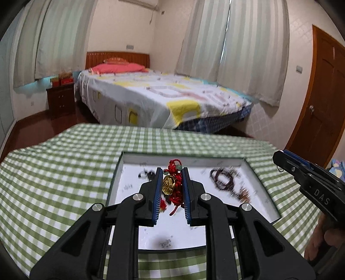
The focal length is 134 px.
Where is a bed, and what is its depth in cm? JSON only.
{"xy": [162, 101], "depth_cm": 54.4}
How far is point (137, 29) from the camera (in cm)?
194.2
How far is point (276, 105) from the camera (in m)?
1.22
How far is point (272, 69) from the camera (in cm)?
106.1
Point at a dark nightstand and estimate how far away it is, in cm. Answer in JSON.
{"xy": [61, 100], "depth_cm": 135.0}
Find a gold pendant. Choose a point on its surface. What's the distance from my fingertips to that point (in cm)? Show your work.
Where the fingertips would meet: pixel (172, 174), depth ≈ 13.1 cm
Gold pendant: pixel (170, 184), depth ≈ 11.6 cm
Forward = object depth - fingertip depth = 11.6 - 13.1 = -1.5 cm
Right of the fingertips ≈ -0.1 cm
Down from the fingertips ≈ 0.6 cm
Distance = √(forward² + right² + down²) = √((-1.5)² + (-0.1)² + 0.6²) = 1.6 cm
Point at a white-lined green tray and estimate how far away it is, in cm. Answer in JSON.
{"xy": [262, 187], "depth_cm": 25.1}
